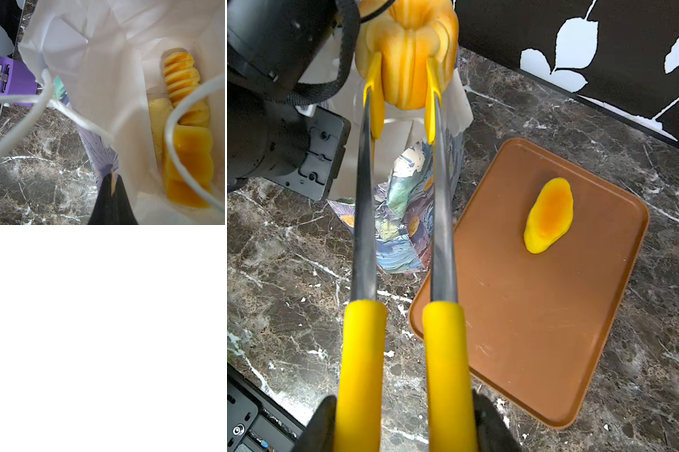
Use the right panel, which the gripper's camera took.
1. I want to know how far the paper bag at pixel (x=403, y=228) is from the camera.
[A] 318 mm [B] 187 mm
A
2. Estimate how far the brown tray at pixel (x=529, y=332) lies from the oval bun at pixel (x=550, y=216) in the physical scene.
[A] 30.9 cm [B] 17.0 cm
B
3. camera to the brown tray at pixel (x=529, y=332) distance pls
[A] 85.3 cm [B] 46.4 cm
B
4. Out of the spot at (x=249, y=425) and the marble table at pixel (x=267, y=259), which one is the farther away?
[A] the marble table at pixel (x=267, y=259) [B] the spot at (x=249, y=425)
A
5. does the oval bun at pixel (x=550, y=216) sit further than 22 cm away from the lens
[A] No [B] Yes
B
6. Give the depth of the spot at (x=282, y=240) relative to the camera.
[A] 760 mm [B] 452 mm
B
